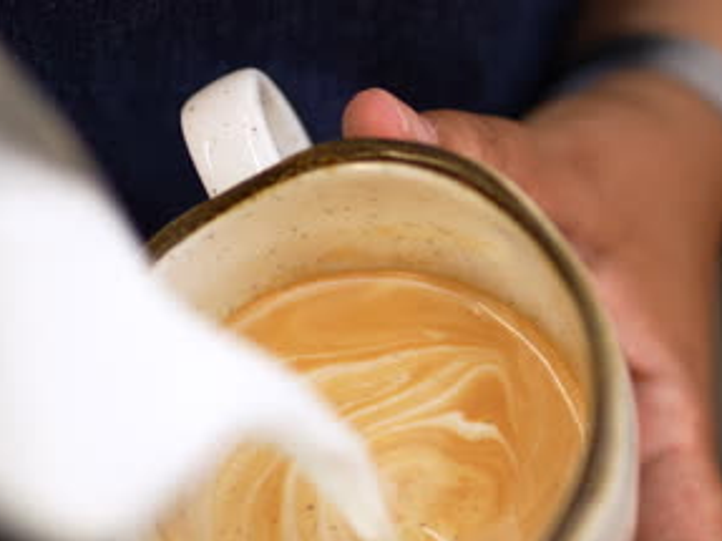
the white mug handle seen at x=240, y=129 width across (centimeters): 1.9
